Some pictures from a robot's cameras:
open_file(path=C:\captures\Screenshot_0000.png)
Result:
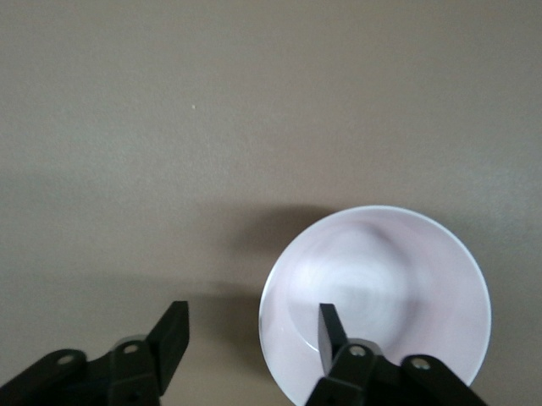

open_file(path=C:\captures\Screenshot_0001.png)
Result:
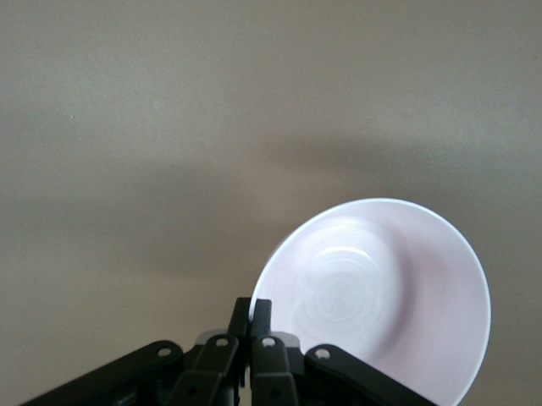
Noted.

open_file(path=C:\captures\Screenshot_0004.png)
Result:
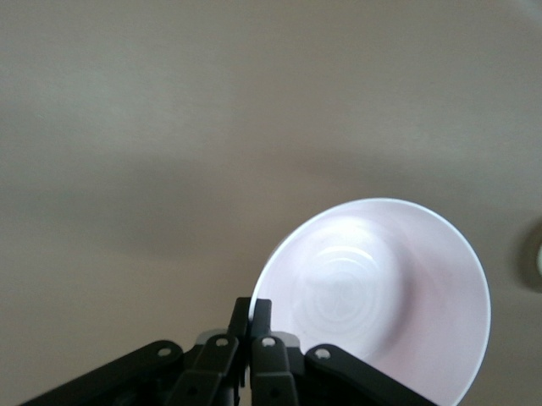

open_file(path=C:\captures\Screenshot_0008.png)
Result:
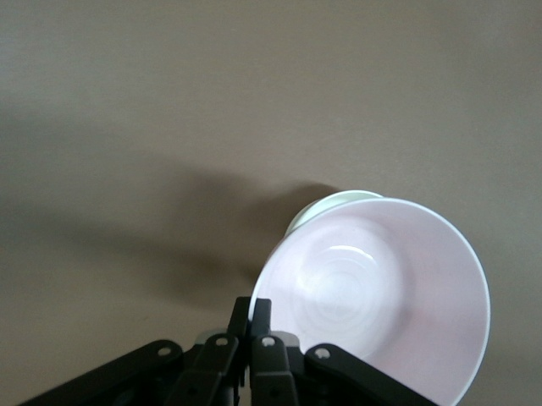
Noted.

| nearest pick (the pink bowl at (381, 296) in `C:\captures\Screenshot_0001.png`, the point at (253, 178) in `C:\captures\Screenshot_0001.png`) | the pink bowl at (381, 296) in `C:\captures\Screenshot_0001.png` |
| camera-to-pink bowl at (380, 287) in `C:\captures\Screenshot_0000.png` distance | 21.1 cm |
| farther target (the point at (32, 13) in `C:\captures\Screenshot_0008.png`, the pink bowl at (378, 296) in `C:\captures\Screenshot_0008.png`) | the point at (32, 13) in `C:\captures\Screenshot_0008.png` |
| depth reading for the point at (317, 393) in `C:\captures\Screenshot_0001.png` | 10.9 cm |
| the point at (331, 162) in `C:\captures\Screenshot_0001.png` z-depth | 34.5 cm |
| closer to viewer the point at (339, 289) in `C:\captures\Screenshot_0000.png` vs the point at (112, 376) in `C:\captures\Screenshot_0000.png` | the point at (112, 376) in `C:\captures\Screenshot_0000.png` |
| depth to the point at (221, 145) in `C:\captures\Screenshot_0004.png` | 40.1 cm |
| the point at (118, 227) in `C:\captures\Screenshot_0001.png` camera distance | 34.9 cm |
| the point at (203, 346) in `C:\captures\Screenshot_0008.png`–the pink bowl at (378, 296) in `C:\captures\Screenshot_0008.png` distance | 11.8 cm |
